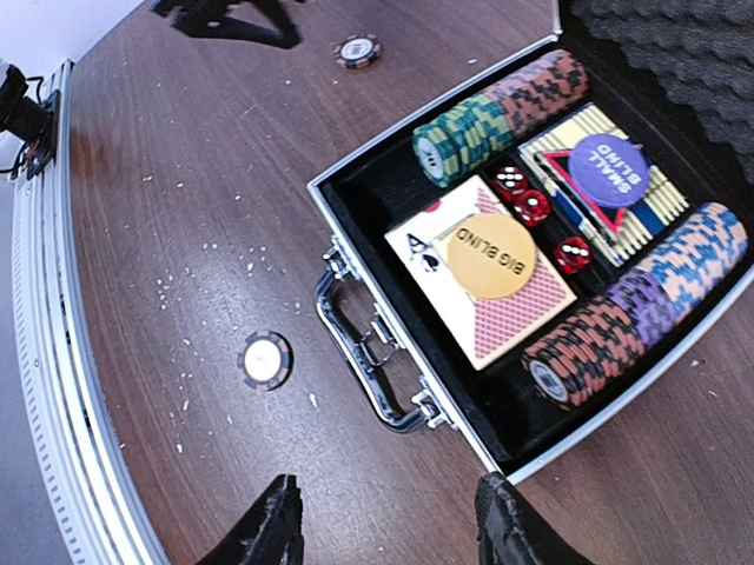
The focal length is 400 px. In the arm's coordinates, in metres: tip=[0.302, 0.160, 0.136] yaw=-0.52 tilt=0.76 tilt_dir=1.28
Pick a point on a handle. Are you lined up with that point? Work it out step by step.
Handle: pixel (398, 420)
Where the gripper would land if lowered vertically: (438, 447)
Offset right in the image ~ -0.020 m
Offset up in the image ~ 0.016 m
Image right, in the arm's axes = (cos(yaw), sin(yaw)) = (cos(-0.52), sin(-0.52)) = (0.868, -0.497)
Image up, in the arm's axes = (-sin(yaw), cos(yaw)) = (0.497, 0.868)
Move = offset right * image right + offset up * image up = -0.020 * (0.868, -0.497) + 0.016 * (0.497, 0.868) = (-0.009, 0.024) m
New position = tip + move = (0.302, 0.160) + (-0.009, 0.024) = (0.293, 0.184) m
Length of the move = sqrt((-0.009)**2 + 0.024**2) = 0.026 m
Lined up (within 0.02 m)? 0.026 >= 0.02, so no
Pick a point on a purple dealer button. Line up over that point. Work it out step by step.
Purple dealer button: pixel (608, 170)
Where the gripper would land if lowered vertically: (438, 447)
Offset right in the image ~ 0.107 m
Offset up in the image ~ 0.137 m
Image right, in the arm's axes = (cos(yaw), sin(yaw)) = (cos(-0.52), sin(-0.52)) = (0.868, -0.497)
Image up, in the arm's axes = (-sin(yaw), cos(yaw)) = (0.497, 0.868)
Move = offset right * image right + offset up * image up = 0.107 * (0.868, -0.497) + 0.137 * (0.497, 0.868) = (0.161, 0.066) m
New position = tip + move = (0.302, 0.160) + (0.161, 0.066) = (0.463, 0.226) m
Length of the move = sqrt(0.161**2 + 0.066**2) = 0.174 m
Lined up before the move (within 0.02 m)? 0.174 >= 0.02, so no
